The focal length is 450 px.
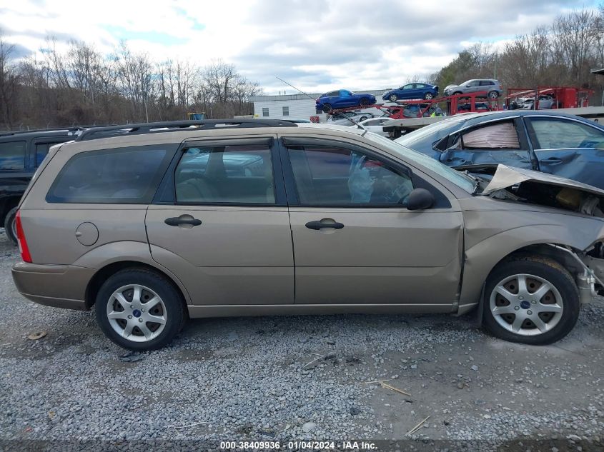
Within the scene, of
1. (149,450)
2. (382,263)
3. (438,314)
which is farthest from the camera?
(438,314)

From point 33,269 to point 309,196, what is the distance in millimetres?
2289

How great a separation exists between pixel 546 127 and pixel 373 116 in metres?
24.4

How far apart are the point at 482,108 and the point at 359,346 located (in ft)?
52.4

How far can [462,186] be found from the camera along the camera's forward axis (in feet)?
11.8

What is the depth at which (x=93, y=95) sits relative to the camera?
2466 inches

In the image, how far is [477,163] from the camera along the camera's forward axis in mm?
5965

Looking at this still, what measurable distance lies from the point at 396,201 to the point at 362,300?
81 centimetres

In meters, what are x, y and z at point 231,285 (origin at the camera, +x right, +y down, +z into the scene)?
(-0.55, 0.46, 3.48)

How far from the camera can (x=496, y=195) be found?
3529 millimetres

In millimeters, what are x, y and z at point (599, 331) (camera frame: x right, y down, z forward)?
(2424, 862, 3664)

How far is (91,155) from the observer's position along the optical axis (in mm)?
3660

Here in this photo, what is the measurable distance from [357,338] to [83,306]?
224cm

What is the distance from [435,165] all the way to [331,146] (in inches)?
38.6

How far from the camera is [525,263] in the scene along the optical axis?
3.34m

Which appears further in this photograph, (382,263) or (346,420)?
(382,263)

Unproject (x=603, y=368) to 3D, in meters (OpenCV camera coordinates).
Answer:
(2.11, 0.99, 3.14)

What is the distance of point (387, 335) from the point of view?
12.2 feet

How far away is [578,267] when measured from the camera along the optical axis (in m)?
3.42

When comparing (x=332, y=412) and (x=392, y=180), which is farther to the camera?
(x=392, y=180)

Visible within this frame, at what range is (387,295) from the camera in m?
3.47

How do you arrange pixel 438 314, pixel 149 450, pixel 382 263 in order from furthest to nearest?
pixel 438 314, pixel 382 263, pixel 149 450

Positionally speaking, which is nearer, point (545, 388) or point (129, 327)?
point (545, 388)
